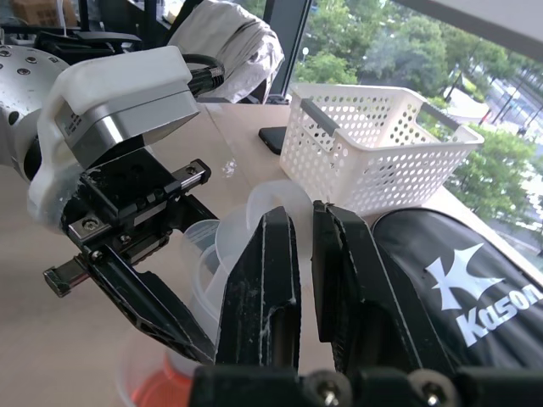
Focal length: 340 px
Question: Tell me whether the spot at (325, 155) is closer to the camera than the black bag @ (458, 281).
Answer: No.

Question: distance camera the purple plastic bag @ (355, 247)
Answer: This photo doesn't show any purple plastic bag.

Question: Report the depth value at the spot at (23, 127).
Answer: 0.163 m.

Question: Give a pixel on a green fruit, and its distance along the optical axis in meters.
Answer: I'd need a view that shows the green fruit, and this one doesn't.

